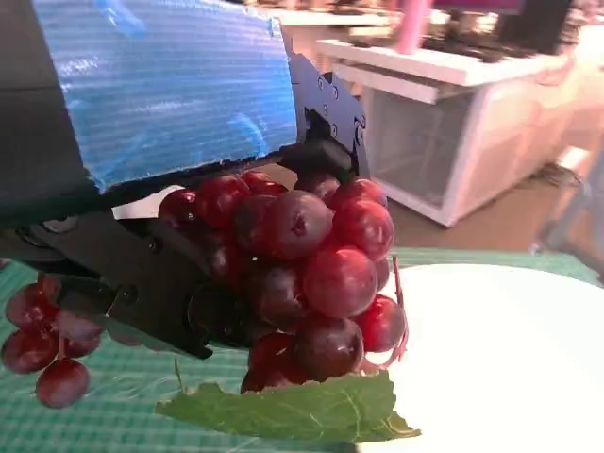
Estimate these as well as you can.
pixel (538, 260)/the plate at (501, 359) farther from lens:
pixel (538, 260)
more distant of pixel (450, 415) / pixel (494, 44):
pixel (494, 44)
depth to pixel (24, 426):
23.1 cm
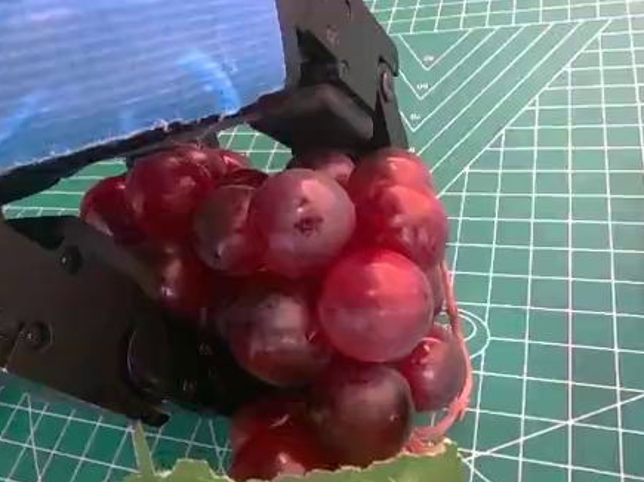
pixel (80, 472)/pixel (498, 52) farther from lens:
pixel (498, 52)
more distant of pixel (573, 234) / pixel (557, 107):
pixel (557, 107)
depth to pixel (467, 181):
17.8 cm
